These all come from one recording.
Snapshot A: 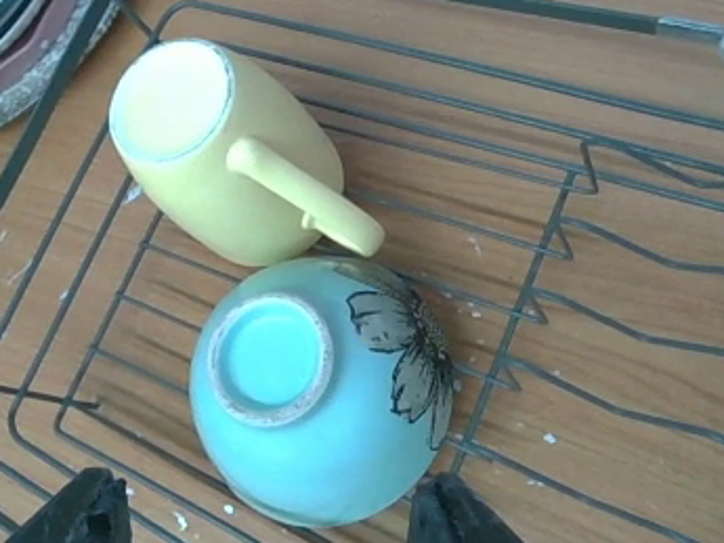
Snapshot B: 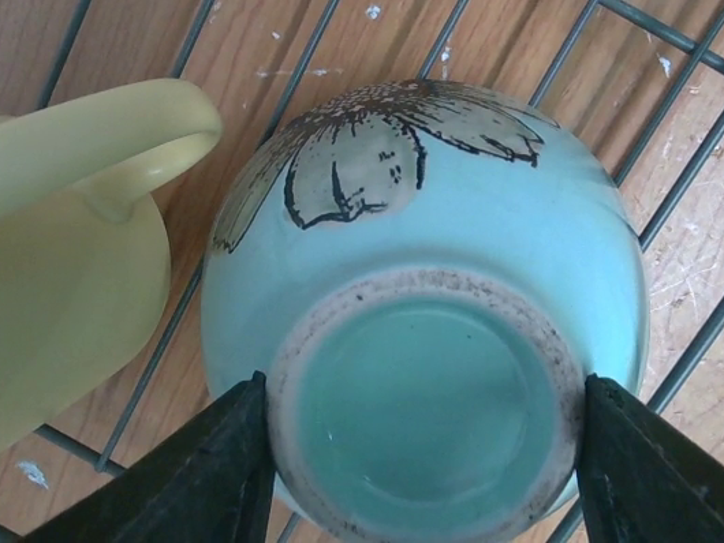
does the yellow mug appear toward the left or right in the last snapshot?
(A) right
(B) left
(B) left
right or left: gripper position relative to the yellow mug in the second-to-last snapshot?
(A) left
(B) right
(B) right
